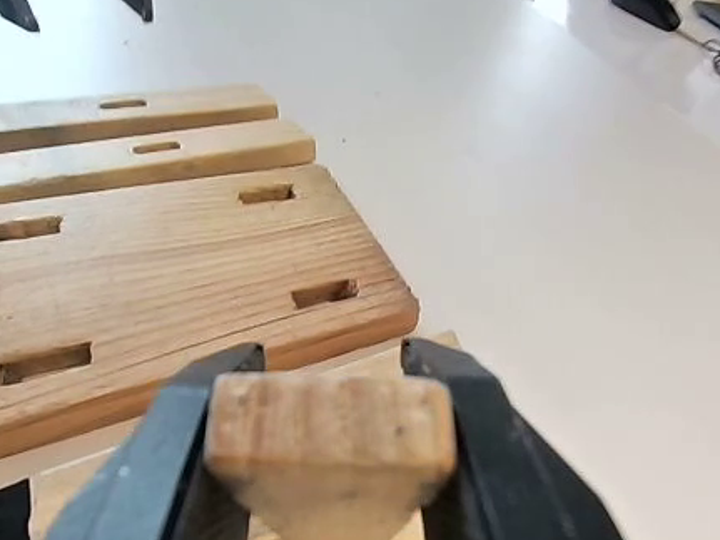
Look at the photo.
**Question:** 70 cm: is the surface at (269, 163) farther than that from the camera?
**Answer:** no

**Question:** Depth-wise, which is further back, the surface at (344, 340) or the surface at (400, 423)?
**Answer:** surface at (344, 340)

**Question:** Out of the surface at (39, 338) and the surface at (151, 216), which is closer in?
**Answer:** surface at (39, 338)

